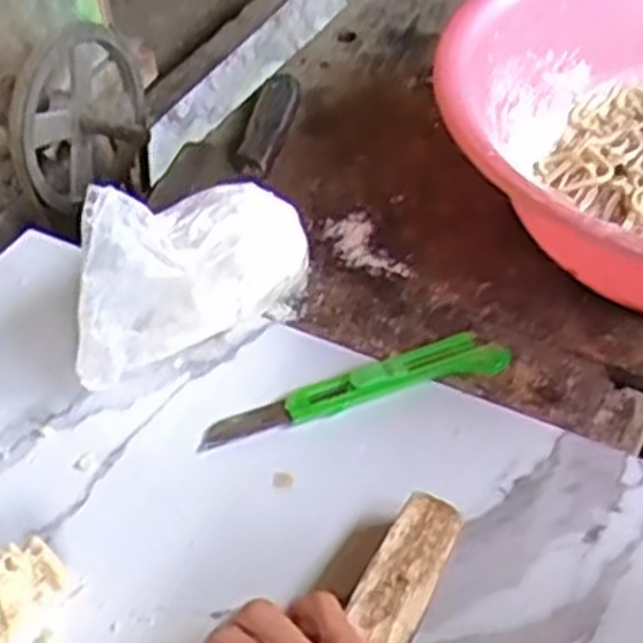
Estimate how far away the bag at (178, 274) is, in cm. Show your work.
Edge pixels: (78, 285), (306, 285)
Real span across the view ≈ 13.9 cm
Span in pixels = 306 - 78 = 228 px
Focal length ≈ 930 px
Distance from the camera = focal length * real span / span in pixels = 930 * 13.9 / 228 = 56.7 cm
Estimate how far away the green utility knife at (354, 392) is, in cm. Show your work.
Edge pixels: (204, 432), (511, 351)
Real span across the view ≈ 19.5 cm
Span in pixels = sqrt((511 - 204)^2 + (432 - 351)^2) = 318 px
Distance from the camera = focal length * real span / span in pixels = 930 * 19.5 / 318 = 57.0 cm
